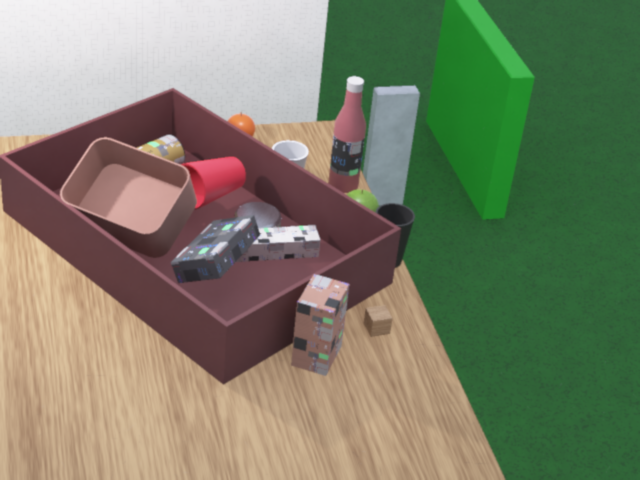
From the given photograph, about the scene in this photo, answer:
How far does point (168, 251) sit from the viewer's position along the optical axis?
2.174 metres

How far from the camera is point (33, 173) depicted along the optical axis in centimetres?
223.2

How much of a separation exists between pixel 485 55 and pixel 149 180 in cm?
192.4

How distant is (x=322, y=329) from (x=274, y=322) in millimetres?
85

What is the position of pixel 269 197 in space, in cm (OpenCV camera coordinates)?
(-9.5, -8.0, 230.6)

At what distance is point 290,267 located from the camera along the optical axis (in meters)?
2.167

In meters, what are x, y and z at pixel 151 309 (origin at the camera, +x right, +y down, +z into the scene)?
(-0.273, 0.113, 1.986)

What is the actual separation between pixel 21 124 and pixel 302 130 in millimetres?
619

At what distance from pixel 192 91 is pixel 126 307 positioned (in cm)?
79.3

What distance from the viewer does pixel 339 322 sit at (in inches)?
76.39

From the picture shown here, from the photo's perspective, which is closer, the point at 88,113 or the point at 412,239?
the point at 88,113

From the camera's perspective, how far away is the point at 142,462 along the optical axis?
1.772m

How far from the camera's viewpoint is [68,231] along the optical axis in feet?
6.839

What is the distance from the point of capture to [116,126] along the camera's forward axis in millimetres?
2331

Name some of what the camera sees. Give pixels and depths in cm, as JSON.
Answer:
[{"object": "cup", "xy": [215, 178], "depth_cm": 218.0}, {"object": "cube", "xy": [377, 320], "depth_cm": 202.1}]

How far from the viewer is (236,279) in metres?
2.126

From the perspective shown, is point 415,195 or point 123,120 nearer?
point 123,120

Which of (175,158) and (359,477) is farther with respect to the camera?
(175,158)
